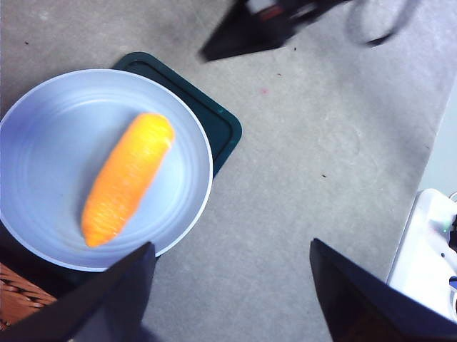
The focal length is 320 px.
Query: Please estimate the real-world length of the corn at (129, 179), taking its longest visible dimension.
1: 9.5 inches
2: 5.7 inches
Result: 2: 5.7 inches
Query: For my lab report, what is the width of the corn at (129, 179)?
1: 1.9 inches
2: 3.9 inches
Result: 1: 1.9 inches
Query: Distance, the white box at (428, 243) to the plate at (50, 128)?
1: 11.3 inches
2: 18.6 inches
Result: 2: 18.6 inches
